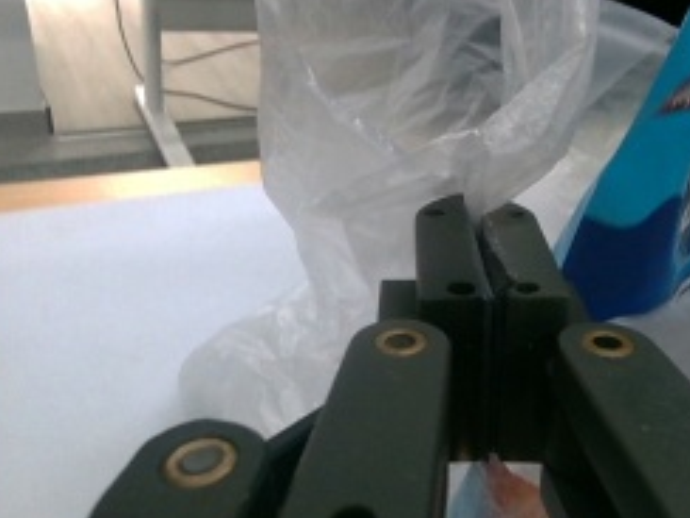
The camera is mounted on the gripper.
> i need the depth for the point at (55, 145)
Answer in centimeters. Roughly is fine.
167 centimeters.
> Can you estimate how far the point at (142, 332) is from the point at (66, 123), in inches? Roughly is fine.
62 inches.
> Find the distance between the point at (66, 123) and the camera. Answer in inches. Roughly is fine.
69 inches.
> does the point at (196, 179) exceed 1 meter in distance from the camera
No.
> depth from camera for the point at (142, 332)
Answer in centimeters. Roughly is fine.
37 centimeters.
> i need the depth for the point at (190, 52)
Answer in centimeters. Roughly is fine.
228 centimeters.
